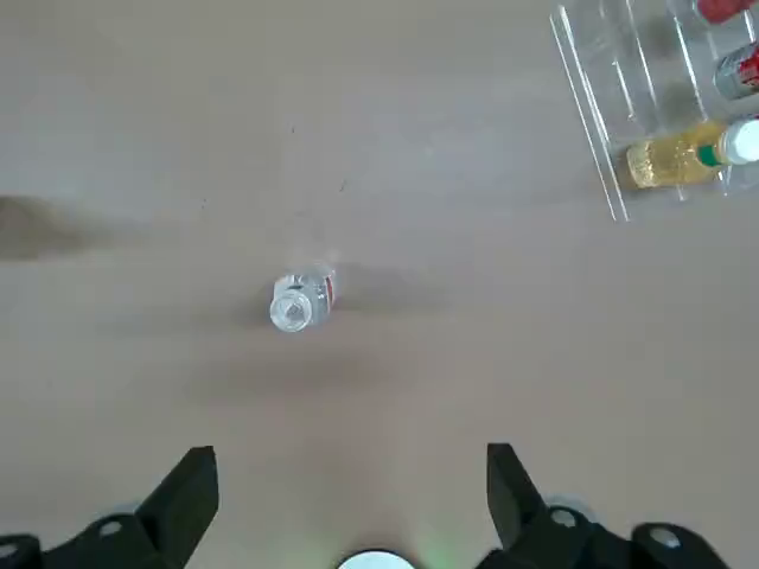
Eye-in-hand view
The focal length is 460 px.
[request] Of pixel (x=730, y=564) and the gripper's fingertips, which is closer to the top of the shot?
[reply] The gripper's fingertips.
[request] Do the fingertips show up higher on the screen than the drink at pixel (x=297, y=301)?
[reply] No.
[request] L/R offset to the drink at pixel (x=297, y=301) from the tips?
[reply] Left by 8 centimetres.
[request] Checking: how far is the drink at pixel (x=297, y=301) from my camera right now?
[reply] 46 centimetres.
